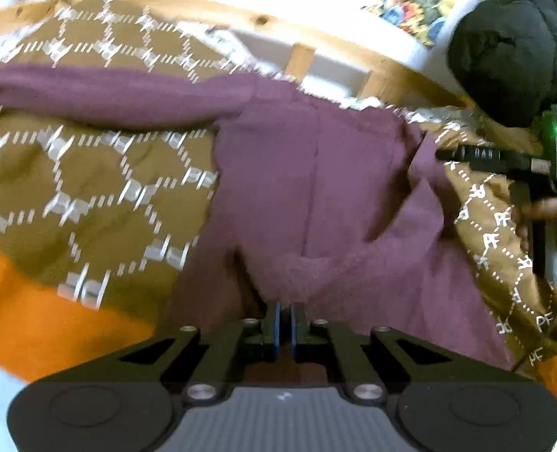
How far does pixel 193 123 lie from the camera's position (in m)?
0.317

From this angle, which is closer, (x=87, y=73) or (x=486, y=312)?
(x=87, y=73)

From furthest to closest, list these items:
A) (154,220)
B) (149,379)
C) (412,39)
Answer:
(412,39)
(154,220)
(149,379)

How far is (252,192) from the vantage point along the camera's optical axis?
286 mm

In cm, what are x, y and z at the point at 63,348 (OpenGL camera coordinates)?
(-12.8, -7.0, -12.0)

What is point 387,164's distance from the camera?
41.0cm

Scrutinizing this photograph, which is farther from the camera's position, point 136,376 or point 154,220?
point 154,220

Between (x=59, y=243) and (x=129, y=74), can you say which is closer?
(x=59, y=243)

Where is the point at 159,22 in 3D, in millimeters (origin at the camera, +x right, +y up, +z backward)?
(-194, 332, -342)

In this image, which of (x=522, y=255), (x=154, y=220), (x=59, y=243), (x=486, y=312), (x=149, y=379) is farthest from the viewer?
(x=522, y=255)

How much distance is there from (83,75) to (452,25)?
2.787 ft

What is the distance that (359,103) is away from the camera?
22.54 inches

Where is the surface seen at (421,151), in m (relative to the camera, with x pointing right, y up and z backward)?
(0.229, 0.123, -0.405)

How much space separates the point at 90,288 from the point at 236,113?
0.272 m

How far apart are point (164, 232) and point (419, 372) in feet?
0.693

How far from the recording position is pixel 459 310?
0.869ft

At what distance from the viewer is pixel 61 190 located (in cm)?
18.4

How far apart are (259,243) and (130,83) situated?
237mm

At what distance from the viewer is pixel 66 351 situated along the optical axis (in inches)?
4.73

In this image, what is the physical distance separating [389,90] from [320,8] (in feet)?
0.861

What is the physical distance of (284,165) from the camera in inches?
13.32

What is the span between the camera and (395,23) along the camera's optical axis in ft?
1.753

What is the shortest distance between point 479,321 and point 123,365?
346mm
